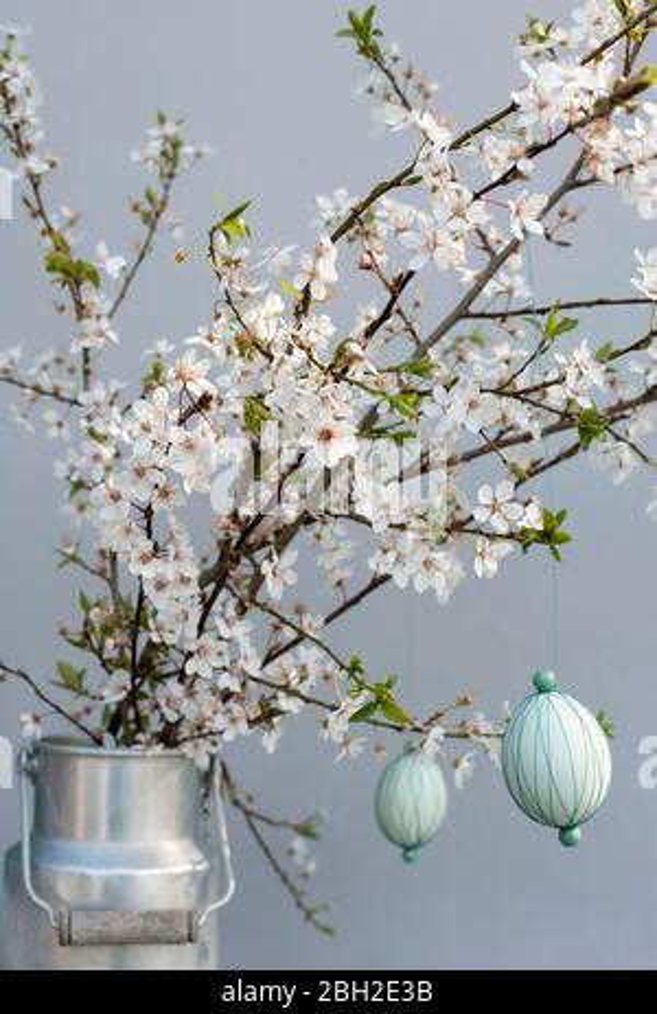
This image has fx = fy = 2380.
Operator: please estimate depth for the vase handle at pixel (27, 837)
In meters, please. Leave out the unit.
Robot: 1.015
Operator: Please tell me whether the surface at (12, 616) or the hanging easter egg at pixel (555, 761) is farther from the camera.
Robot: surface at (12, 616)
Operator: Which is the more faraway one, the surface at (572, 662) or the surface at (294, 491)?
Robot: surface at (572, 662)
Operator: Guess how far the surface at (598, 25) is from the lens. In meters, please. Leave out the unit.
Robot: 0.961
Operator: How far is the surface at (12, 616) located from the vase handle at pixel (27, 837) in meters? Leave out the unit.
Robot: 0.267
Operator: Find the real distance, not the image one, between the hanging easter egg at pixel (555, 761) and the surface at (598, 25). In meters, please. Leave out the unit.
Robot: 0.298
